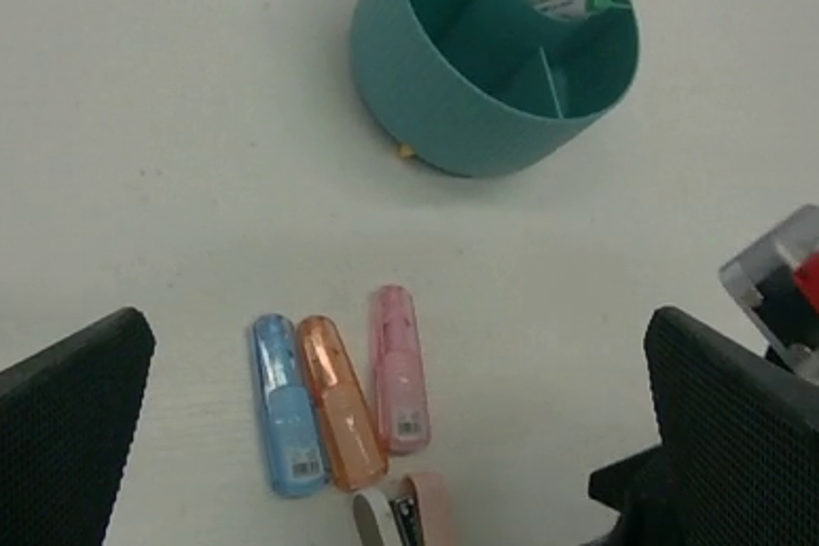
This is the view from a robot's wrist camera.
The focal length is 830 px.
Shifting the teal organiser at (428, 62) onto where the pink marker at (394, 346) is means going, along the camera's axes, 1.7cm to the left, 14.0cm down and 2.2cm forward.
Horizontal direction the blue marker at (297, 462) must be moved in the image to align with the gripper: right.
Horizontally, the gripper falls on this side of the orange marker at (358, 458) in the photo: right
